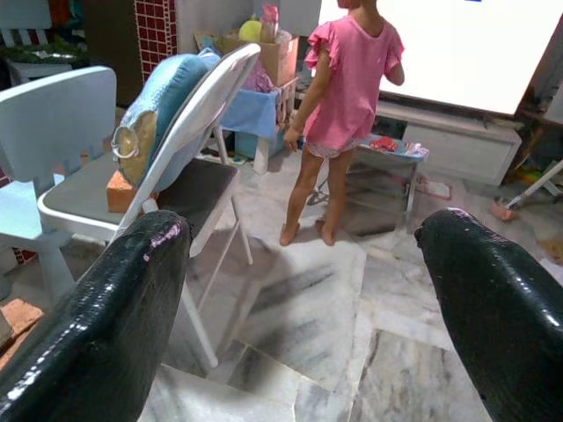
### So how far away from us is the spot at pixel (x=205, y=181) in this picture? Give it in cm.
92.6

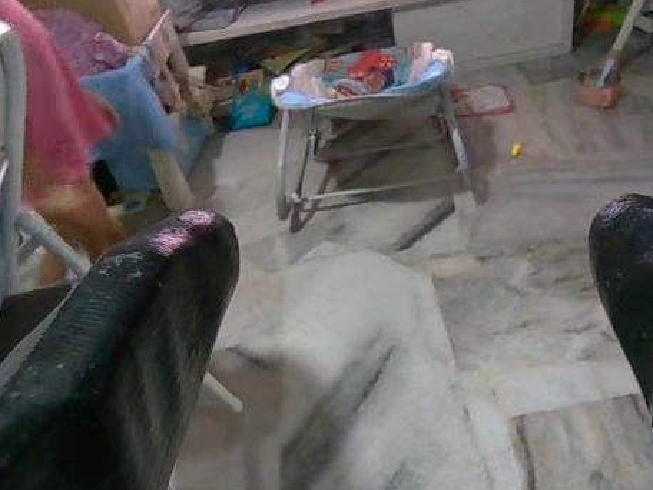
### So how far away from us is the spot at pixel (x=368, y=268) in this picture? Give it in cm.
124.6

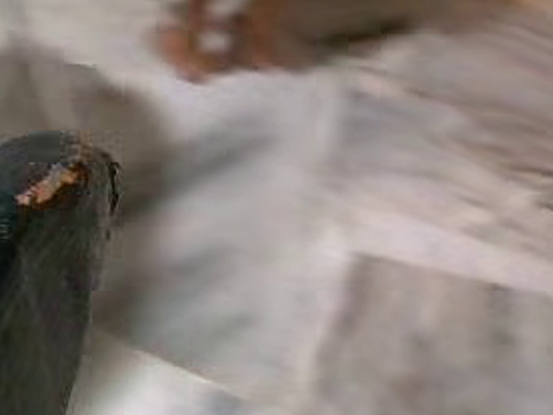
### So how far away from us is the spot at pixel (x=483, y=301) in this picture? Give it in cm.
108.3

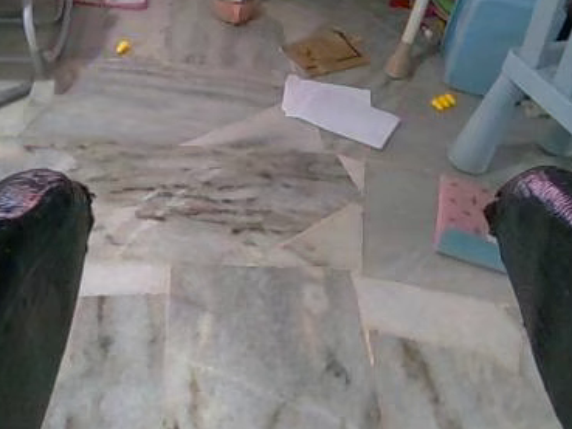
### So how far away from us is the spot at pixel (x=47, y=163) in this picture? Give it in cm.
117.6

